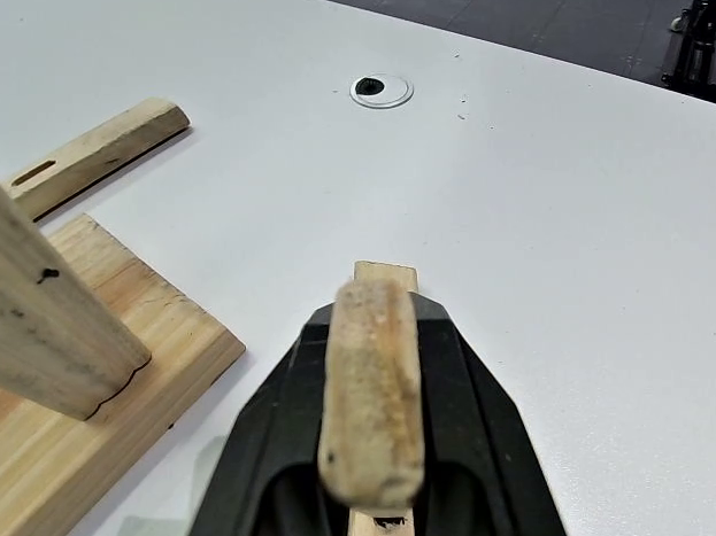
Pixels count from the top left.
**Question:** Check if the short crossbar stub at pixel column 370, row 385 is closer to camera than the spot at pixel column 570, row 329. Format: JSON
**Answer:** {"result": true}

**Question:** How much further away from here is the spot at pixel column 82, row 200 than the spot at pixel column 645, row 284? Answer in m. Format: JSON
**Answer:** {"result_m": 0.068}

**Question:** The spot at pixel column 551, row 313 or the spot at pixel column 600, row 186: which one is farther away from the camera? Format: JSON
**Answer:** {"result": "spot at pixel column 600, row 186"}

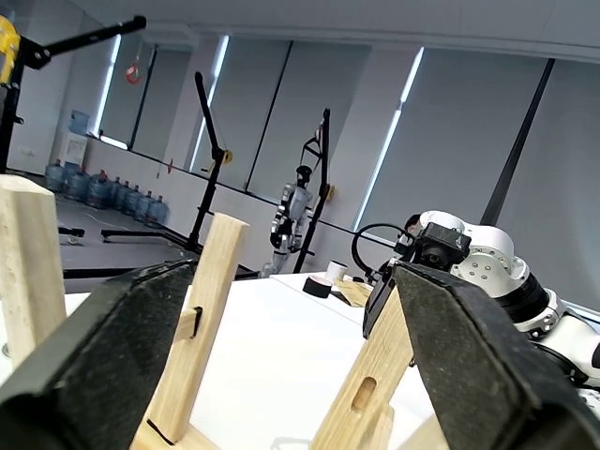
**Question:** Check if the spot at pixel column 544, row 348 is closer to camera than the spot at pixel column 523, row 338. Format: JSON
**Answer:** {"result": false}

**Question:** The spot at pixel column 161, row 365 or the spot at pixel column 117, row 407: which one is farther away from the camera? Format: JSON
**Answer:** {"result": "spot at pixel column 161, row 365"}

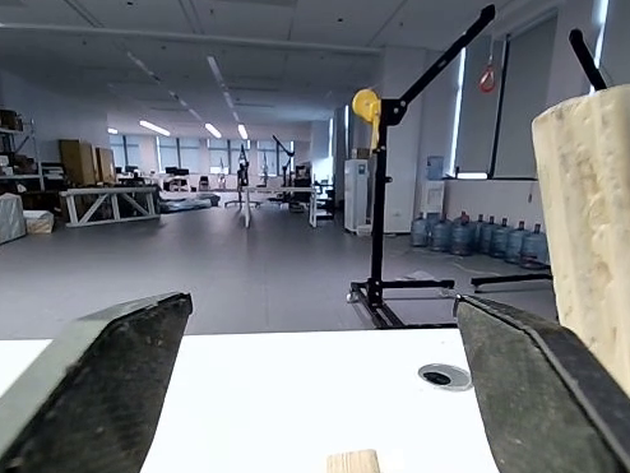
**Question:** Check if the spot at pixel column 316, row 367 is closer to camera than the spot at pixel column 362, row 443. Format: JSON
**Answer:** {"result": false}

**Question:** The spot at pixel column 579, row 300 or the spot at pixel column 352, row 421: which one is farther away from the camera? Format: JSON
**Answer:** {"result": "spot at pixel column 352, row 421"}

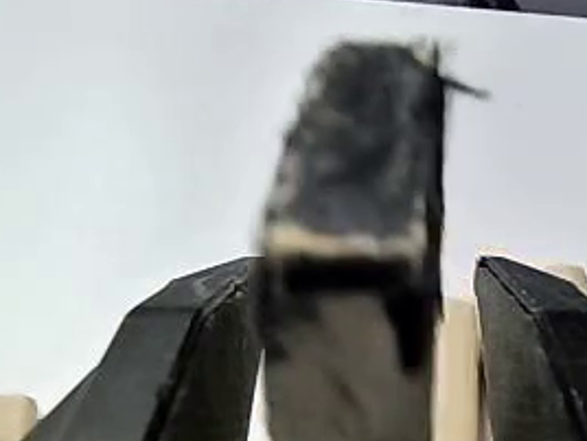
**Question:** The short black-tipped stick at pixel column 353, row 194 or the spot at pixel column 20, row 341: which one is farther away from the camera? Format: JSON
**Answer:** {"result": "spot at pixel column 20, row 341"}

